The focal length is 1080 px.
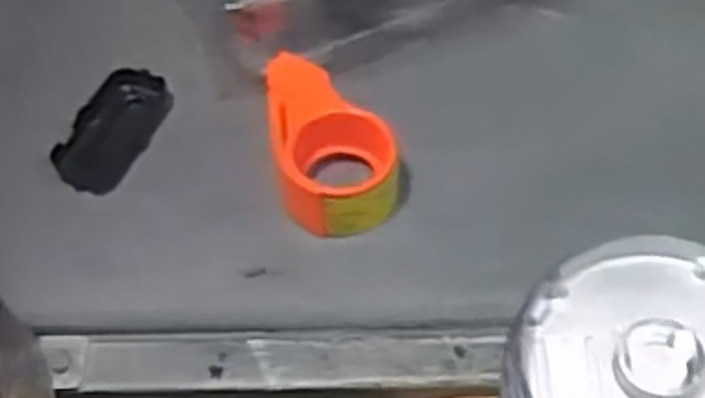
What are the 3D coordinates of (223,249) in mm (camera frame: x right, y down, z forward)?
(-98, 39, 828)

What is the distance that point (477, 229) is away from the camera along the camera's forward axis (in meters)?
0.792

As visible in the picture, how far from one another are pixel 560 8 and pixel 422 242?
11.21 inches

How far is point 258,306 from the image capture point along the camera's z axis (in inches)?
30.85

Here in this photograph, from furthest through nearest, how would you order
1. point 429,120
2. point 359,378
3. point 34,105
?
1. point 34,105
2. point 429,120
3. point 359,378

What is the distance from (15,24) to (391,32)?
0.357m

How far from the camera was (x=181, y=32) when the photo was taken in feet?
3.143

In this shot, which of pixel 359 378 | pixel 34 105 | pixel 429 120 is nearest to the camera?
pixel 359 378

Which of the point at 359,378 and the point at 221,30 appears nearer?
the point at 359,378

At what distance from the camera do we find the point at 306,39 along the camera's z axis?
0.865 meters

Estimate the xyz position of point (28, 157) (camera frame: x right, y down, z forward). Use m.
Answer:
(-0.270, -0.034, 0.921)

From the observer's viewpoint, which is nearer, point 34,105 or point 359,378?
point 359,378

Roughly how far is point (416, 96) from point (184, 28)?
23.5cm

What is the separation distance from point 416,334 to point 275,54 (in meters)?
0.262

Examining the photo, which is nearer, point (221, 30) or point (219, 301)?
point (219, 301)

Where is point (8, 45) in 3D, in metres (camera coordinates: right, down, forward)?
(-0.309, -0.138, 0.994)

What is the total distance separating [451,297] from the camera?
2.530 ft

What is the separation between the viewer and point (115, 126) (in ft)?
2.879

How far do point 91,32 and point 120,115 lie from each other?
0.149 m

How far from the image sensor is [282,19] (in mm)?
874

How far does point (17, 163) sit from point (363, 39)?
1.002 ft

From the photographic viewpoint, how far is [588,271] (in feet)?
1.820

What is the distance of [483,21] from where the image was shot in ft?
3.012
